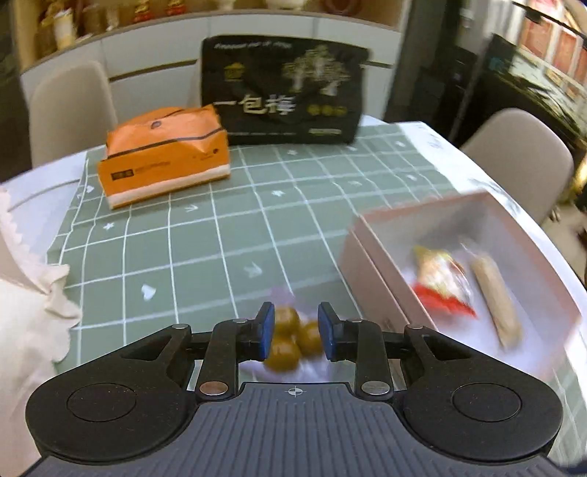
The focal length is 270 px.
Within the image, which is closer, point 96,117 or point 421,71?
point 96,117

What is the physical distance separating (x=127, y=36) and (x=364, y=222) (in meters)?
1.09

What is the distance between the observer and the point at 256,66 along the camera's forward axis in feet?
1.01

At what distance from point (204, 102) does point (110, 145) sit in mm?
146

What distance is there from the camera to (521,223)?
0.33 meters

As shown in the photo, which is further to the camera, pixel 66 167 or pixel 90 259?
pixel 66 167

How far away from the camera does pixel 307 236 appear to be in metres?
0.28

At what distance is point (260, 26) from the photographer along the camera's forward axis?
2.605 feet

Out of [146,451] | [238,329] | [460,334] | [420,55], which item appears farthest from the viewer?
[420,55]

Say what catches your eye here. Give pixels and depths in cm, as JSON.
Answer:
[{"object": "counter", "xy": [220, 235], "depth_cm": 26.5}, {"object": "black bag", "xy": [283, 92], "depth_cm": 33.8}, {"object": "orange tissue pack", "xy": [161, 158], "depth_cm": 26.1}, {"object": "long tan stick snack", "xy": [495, 297], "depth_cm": 22.4}, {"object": "pink box", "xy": [371, 272], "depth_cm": 20.6}]

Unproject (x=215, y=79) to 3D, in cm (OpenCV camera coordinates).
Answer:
(-10.6, -21.8, 30.9)

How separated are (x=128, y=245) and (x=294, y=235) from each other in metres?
0.17

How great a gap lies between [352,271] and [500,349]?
0.18m

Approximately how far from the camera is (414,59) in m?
2.10

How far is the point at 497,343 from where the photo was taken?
0.21 m

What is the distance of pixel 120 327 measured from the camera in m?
0.19

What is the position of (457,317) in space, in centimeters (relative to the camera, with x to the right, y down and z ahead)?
(15.7, 7.3, 22.6)

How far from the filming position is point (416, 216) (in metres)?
0.24
